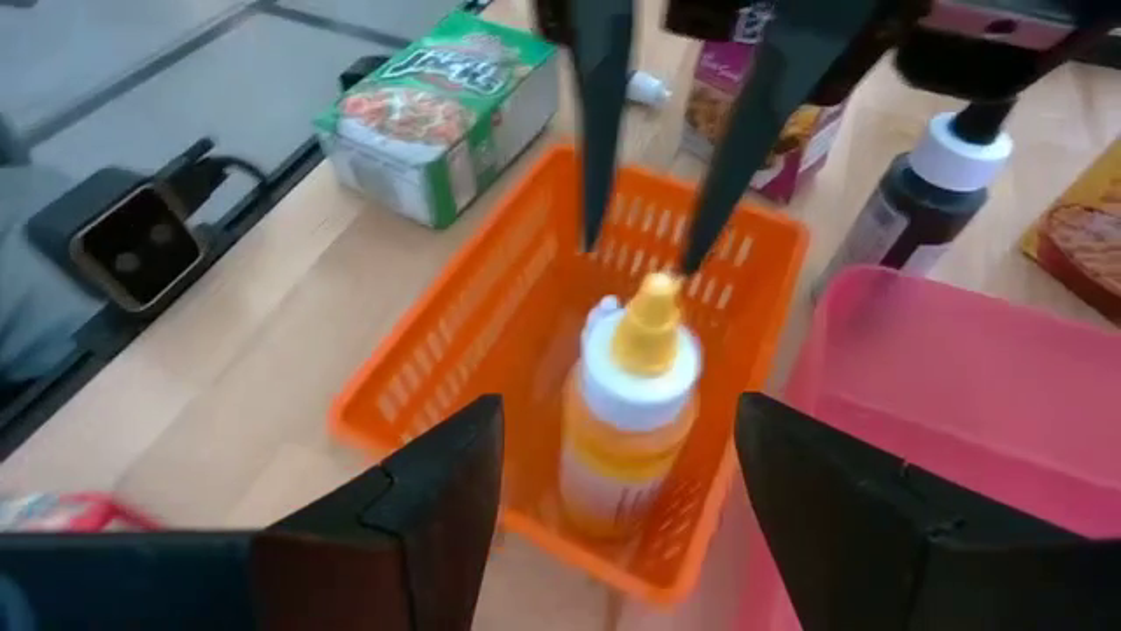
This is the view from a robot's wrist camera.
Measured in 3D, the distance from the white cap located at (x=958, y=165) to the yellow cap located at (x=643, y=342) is 14 centimeters.
